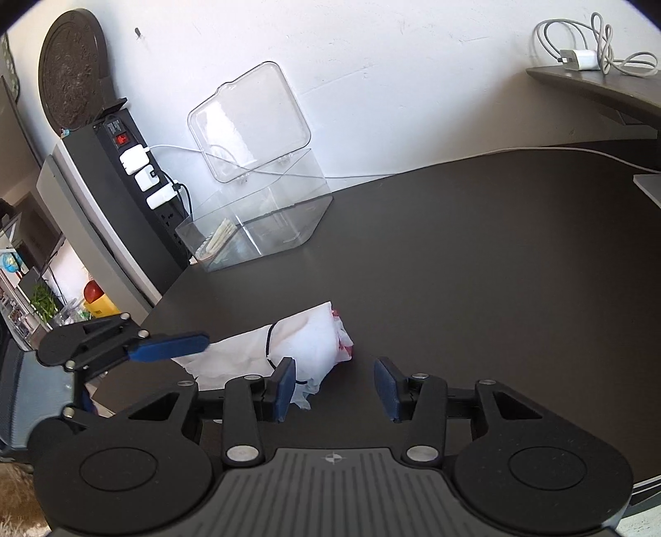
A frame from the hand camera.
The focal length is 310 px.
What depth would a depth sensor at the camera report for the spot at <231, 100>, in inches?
18.9
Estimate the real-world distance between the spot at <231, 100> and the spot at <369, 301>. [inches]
18.6
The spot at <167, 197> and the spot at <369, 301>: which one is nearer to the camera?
spot at <369, 301>
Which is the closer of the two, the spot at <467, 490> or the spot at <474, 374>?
spot at <467, 490>
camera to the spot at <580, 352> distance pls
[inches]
5.9
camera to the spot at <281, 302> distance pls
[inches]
13.7
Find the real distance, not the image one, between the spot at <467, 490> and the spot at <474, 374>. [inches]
6.2
